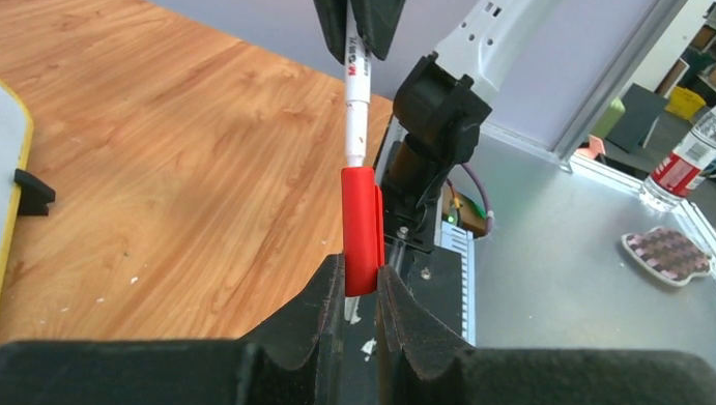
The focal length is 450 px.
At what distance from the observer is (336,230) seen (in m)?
0.441

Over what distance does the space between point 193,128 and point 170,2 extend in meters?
0.394

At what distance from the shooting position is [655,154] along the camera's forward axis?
3.701m

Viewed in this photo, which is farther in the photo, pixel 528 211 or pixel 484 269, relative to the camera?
pixel 528 211

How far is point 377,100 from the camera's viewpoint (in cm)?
70.0

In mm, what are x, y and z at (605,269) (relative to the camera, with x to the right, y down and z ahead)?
(307, 83, 545)

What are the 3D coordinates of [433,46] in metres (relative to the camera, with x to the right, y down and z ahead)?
(0.123, -0.254, 0.732)

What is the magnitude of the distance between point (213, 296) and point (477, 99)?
0.287 m

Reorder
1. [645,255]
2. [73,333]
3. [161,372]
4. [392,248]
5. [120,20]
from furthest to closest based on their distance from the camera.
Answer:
[120,20] → [645,255] → [392,248] → [73,333] → [161,372]

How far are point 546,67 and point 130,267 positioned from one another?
0.656m

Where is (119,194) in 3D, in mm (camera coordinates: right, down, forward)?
(-205, -7, 385)

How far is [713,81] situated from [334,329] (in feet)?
20.952

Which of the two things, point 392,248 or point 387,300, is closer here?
point 387,300

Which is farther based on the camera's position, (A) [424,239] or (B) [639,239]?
(B) [639,239]

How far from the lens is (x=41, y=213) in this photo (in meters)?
0.341

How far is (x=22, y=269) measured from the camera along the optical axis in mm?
305

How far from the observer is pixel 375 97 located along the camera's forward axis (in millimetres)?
707

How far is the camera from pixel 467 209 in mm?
541

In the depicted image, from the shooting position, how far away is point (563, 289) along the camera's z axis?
0.487 metres

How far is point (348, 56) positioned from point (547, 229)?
0.480m

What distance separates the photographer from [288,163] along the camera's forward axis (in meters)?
0.499

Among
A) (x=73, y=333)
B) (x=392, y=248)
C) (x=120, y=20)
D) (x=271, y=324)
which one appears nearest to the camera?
(x=271, y=324)

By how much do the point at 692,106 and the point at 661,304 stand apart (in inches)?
216.57
